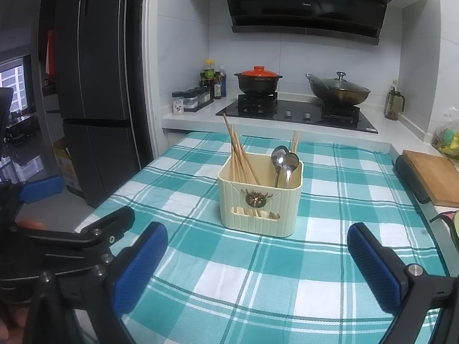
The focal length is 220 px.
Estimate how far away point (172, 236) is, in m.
0.41
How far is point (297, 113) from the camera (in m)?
1.05
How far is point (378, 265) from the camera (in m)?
0.08
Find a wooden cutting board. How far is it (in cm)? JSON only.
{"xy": [434, 166], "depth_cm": 54.6}
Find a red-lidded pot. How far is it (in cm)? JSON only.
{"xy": [257, 81], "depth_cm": 102.2}
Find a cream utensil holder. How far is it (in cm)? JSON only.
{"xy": [243, 202], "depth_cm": 40.6}
